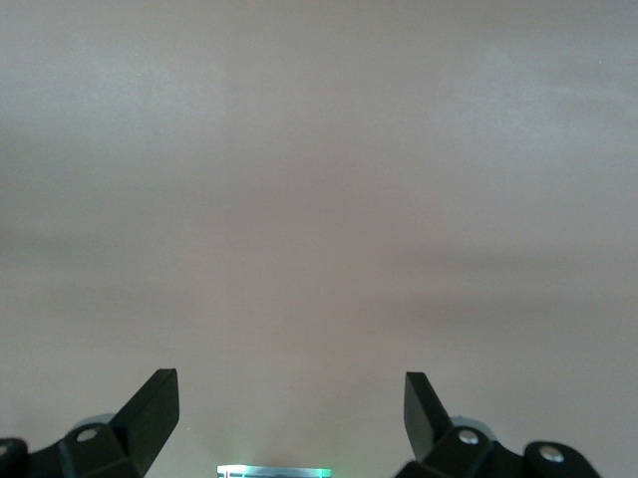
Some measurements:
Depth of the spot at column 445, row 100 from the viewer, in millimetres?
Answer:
Around 536 millimetres
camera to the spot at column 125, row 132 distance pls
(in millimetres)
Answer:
Around 543 millimetres
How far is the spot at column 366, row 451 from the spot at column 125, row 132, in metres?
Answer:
Around 0.635 metres
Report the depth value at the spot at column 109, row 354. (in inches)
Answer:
Around 24.2 inches
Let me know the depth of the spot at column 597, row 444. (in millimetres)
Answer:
Around 654 millimetres
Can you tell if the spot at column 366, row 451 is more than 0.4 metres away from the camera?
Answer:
Yep
